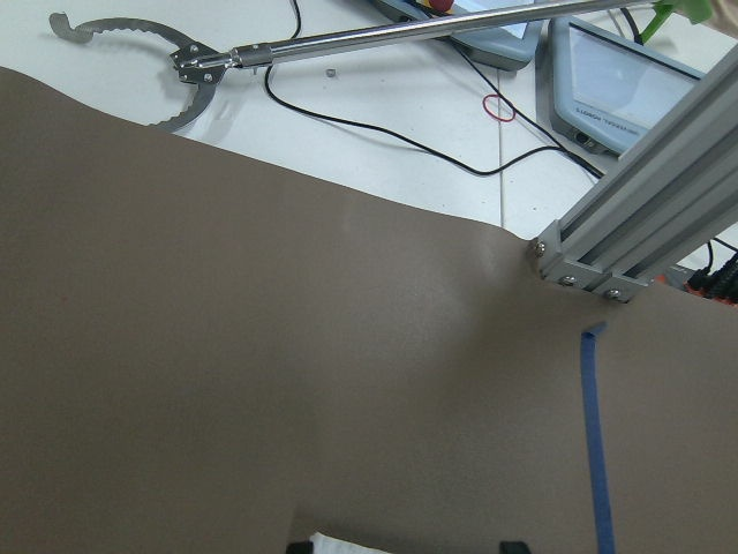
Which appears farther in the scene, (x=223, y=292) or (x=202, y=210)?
(x=202, y=210)

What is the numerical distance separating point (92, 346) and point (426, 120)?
41.3cm

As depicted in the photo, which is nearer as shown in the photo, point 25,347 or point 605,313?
point 25,347

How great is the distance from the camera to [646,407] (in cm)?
31.5

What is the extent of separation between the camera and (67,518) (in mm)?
202

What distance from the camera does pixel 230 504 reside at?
0.222 m

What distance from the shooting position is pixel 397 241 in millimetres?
319

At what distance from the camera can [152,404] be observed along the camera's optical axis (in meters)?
0.232

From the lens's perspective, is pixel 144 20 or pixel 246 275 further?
pixel 144 20

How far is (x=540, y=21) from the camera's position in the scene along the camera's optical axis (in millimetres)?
668

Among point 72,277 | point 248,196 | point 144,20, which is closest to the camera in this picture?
point 72,277

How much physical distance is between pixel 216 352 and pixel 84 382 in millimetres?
56

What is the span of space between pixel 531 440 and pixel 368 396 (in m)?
0.090

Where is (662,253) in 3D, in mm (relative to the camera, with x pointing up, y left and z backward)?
(15, -167, -306)

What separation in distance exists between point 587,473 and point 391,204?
0.611ft

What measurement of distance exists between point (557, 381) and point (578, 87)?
1.461ft

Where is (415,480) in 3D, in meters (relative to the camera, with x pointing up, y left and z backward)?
(-0.094, -0.022, -0.251)

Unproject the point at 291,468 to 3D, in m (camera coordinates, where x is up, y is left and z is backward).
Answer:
(-0.083, 0.035, -0.237)

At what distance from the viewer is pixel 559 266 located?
32.4 centimetres

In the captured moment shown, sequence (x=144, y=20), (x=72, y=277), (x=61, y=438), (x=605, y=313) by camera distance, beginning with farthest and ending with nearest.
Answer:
1. (x=144, y=20)
2. (x=605, y=313)
3. (x=72, y=277)
4. (x=61, y=438)

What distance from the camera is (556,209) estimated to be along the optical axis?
0.545 m

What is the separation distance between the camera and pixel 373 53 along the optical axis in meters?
0.584

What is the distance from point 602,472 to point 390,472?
120 mm
